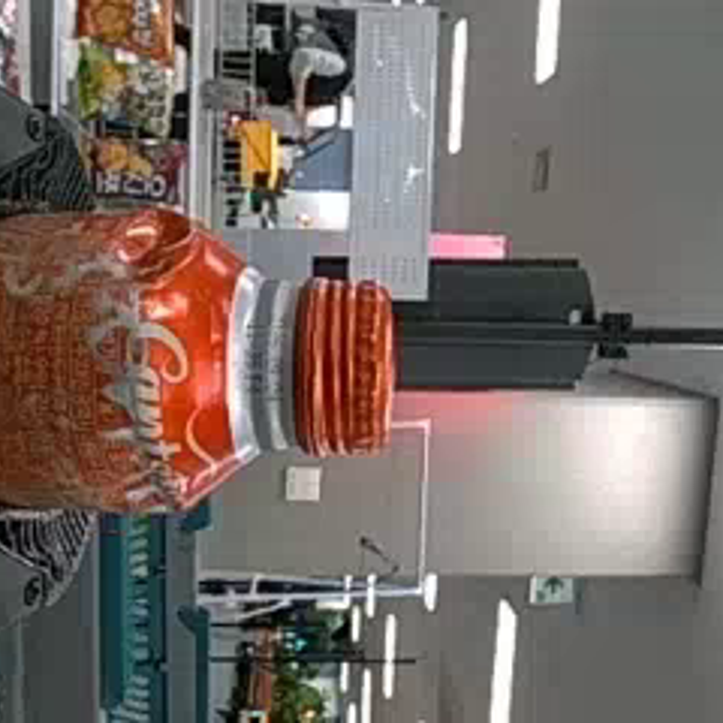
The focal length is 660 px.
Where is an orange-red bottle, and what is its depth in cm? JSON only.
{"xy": [49, 359], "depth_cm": 12.5}
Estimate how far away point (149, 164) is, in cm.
148.1
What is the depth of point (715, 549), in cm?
242.8
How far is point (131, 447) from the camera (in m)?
0.13
